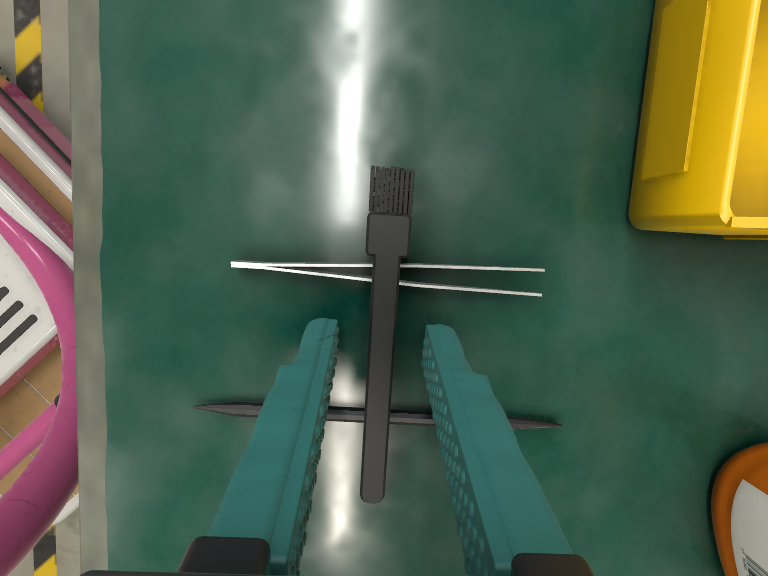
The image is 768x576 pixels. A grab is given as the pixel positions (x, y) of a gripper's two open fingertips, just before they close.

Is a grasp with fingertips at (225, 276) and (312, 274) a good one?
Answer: No

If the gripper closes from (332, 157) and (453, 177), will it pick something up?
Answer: No

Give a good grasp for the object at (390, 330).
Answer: [[339, 336], [421, 342]]

